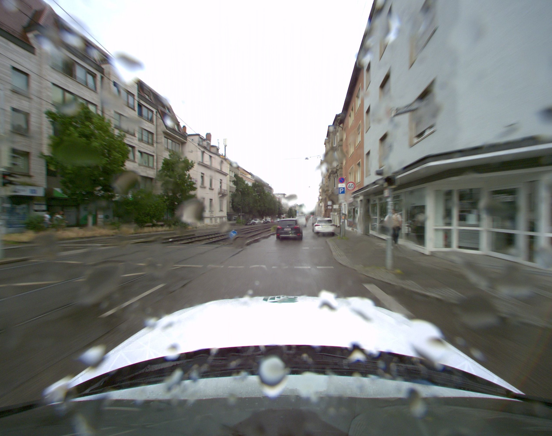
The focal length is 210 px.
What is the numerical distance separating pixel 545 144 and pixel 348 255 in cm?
545

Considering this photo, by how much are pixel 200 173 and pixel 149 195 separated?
1388 centimetres

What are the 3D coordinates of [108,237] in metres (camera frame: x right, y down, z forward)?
(-14.32, 1.65, 18.29)

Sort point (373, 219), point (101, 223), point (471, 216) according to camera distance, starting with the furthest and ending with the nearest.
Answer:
point (101, 223)
point (373, 219)
point (471, 216)

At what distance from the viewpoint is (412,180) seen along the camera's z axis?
8200 mm

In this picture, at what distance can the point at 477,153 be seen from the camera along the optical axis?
4.82 metres

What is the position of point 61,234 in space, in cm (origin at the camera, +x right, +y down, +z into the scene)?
(-1595, 119, 1590)

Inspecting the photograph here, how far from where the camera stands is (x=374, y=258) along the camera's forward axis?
7.09 meters

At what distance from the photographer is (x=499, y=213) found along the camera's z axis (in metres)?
6.92

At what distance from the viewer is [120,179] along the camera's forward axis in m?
17.8

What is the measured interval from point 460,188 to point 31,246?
72.9 ft

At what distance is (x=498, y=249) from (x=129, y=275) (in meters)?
11.4

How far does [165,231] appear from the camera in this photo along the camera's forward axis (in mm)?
25471

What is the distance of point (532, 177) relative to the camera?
16.3 feet

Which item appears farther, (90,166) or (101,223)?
(101,223)

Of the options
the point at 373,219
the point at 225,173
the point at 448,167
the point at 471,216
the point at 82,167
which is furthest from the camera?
the point at 225,173

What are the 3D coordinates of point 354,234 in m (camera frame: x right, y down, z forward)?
(6.08, 1.28, 16.29)

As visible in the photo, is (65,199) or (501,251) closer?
(501,251)

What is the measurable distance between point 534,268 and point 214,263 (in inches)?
336

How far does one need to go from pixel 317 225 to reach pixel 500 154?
12.9 m

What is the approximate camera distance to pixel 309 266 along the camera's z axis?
6.76 m

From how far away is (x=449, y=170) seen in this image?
6.04 metres

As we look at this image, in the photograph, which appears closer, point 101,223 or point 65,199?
point 65,199
